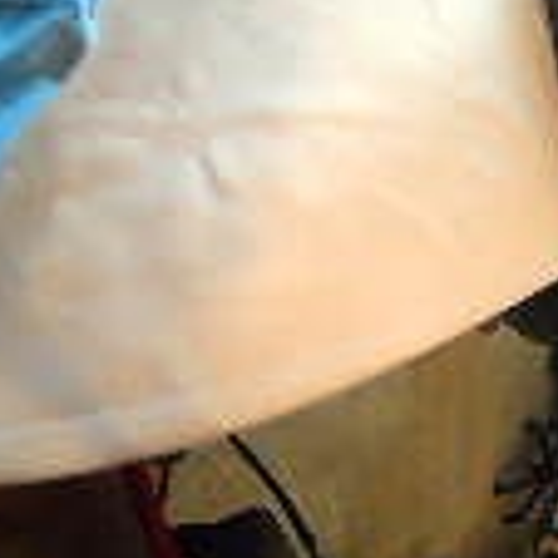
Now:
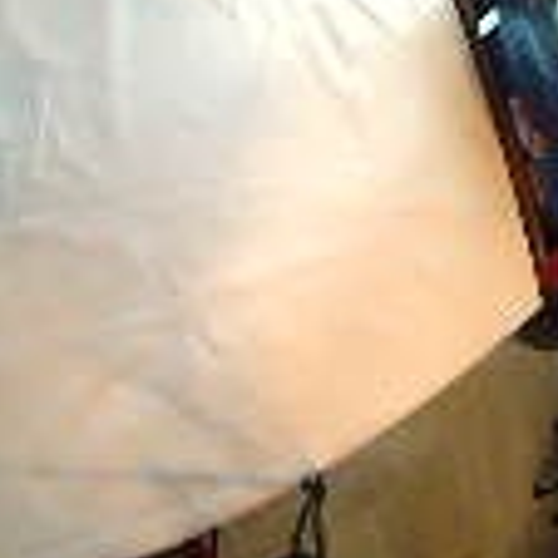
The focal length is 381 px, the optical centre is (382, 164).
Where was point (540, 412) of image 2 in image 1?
[514, 407]
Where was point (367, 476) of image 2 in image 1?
[332, 440]
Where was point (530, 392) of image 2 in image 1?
[508, 385]
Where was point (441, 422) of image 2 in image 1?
[417, 396]
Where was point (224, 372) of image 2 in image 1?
[221, 225]
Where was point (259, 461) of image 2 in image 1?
[241, 367]
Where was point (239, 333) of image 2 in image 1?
[253, 177]
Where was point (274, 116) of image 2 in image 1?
out of view
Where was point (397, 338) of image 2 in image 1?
[438, 247]
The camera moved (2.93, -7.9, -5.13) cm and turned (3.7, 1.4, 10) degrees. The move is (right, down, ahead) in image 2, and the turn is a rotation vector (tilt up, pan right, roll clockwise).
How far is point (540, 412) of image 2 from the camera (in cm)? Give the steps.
Match in image 1: (514, 407)
Lens distortion: too large to triangulate
Depth by eye ≈ 179.7 cm
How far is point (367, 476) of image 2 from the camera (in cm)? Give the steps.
Match in image 1: (332, 440)
Lens distortion: too large to triangulate
Depth by eye ≈ 107.7 cm
